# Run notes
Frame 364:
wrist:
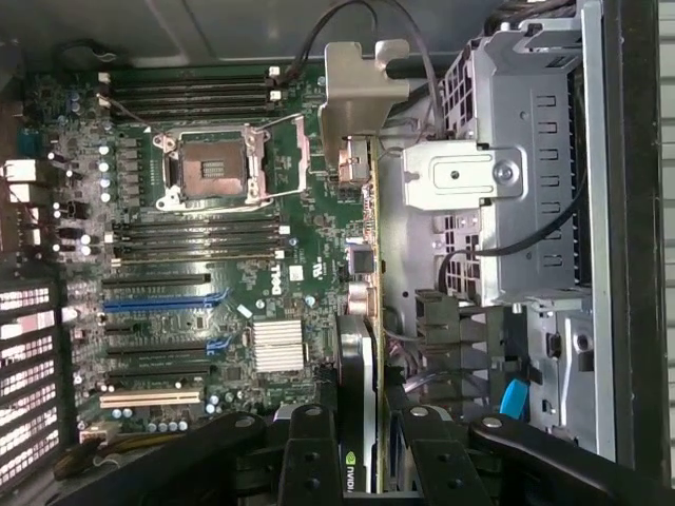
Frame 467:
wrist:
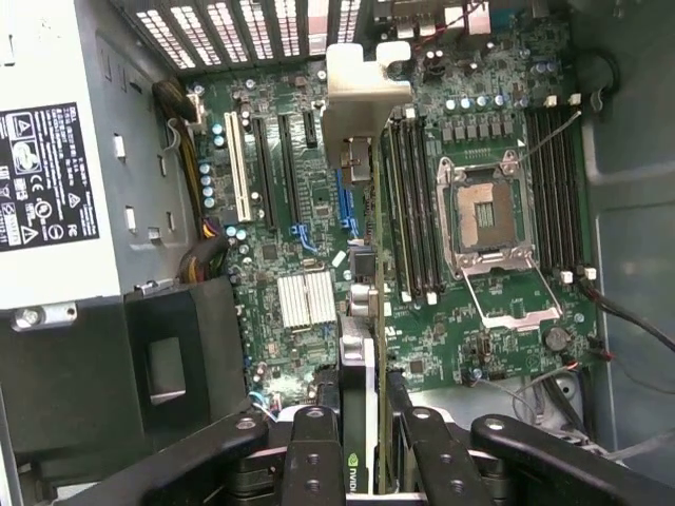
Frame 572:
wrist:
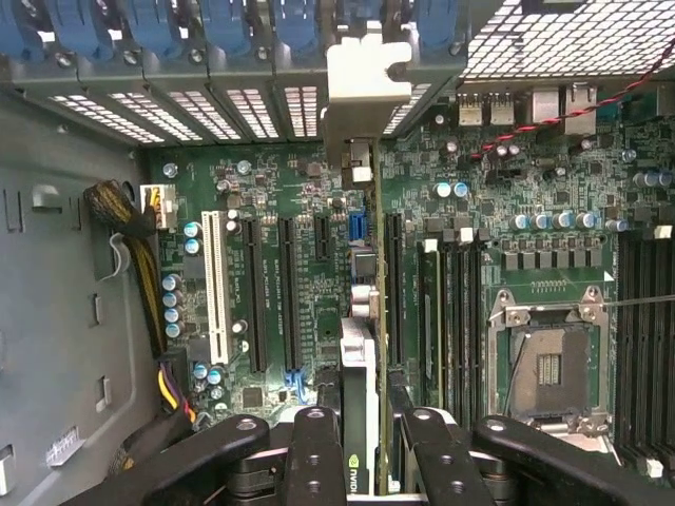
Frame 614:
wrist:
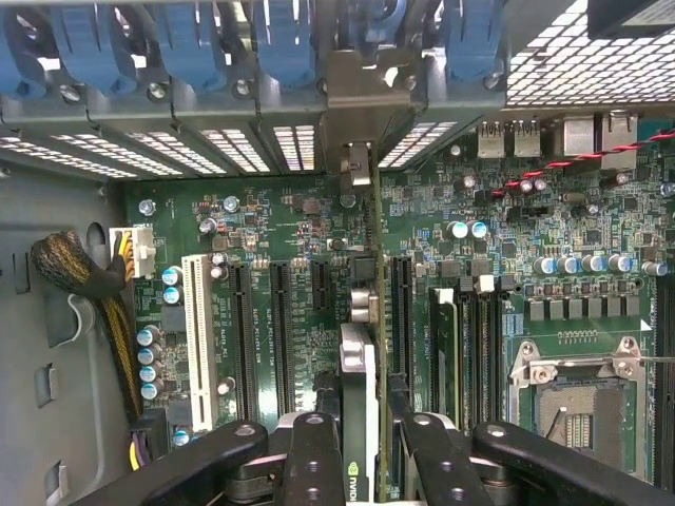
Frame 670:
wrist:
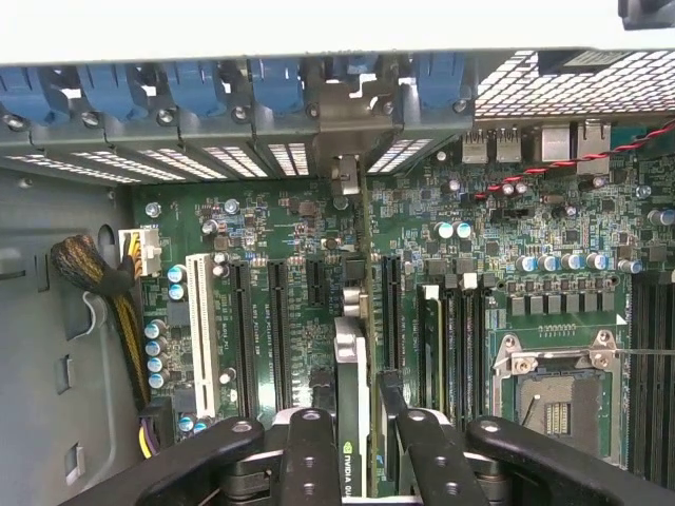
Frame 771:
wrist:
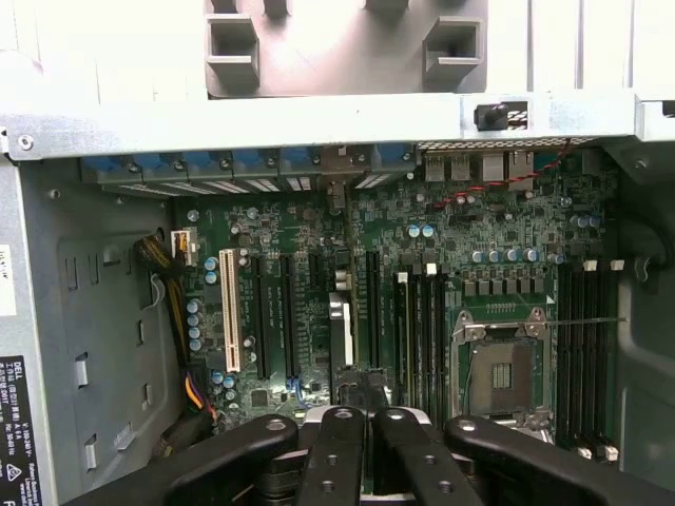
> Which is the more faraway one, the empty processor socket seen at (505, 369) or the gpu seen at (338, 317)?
The empty processor socket.
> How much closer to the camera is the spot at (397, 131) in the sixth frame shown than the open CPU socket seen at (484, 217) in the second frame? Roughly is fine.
8 inches.
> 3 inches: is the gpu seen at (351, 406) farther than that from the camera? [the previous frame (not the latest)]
Yes.
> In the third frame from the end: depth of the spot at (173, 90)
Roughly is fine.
About 4 inches.
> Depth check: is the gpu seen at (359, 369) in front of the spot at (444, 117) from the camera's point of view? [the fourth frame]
No.
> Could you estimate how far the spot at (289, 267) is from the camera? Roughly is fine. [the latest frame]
About 11 inches.
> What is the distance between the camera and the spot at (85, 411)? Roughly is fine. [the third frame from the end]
About 7 inches.
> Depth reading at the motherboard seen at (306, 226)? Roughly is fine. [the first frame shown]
About 15 inches.
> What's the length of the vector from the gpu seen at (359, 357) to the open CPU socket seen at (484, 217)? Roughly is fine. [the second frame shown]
About 10 inches.
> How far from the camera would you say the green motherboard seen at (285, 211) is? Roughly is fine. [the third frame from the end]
About 8 inches.
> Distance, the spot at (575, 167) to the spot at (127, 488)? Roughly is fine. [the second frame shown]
About 15 inches.
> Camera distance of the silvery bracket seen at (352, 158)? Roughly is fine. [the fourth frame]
About 5 inches.
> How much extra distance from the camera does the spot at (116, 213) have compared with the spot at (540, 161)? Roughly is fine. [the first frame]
About 3 inches.
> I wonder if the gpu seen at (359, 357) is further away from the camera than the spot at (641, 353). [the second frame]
No.
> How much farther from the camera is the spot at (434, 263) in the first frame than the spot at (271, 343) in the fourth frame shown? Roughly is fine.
7 inches.
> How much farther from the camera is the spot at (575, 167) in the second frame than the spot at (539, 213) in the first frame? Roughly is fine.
2 inches.
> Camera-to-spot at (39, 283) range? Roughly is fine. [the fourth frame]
About 6 inches.
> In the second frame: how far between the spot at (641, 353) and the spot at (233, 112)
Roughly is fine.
About 14 inches.
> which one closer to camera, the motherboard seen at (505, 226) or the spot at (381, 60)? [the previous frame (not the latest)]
The spot at (381, 60).
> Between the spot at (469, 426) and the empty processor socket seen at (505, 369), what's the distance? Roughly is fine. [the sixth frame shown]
About 9 inches.
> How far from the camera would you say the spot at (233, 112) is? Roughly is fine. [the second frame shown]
About 13 inches.
